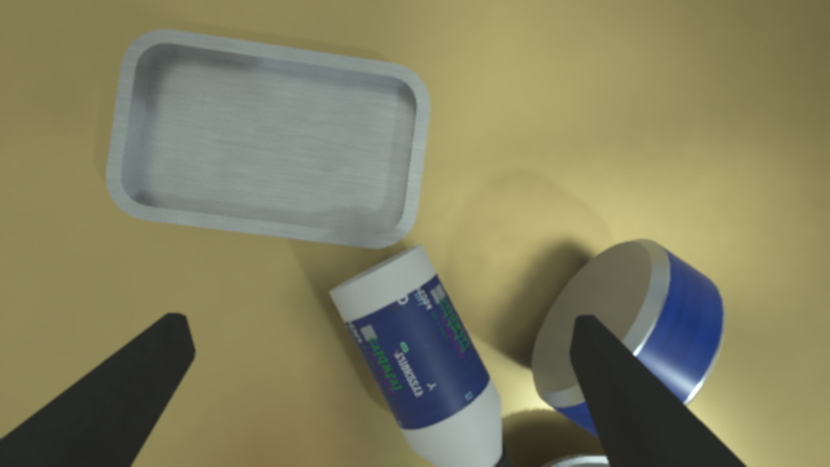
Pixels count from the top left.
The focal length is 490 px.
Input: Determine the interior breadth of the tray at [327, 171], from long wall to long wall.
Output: Approx. 76 millimetres
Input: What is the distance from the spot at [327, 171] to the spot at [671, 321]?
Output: Approx. 165 millimetres
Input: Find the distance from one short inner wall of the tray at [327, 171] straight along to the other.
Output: Approx. 132 millimetres
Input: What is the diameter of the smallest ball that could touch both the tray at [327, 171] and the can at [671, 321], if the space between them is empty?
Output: Approx. 84 millimetres
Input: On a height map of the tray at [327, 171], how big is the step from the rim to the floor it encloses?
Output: Approx. 13 millimetres
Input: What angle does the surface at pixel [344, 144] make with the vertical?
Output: Approx. 90°
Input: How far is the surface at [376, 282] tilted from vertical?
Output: Approx. 86°
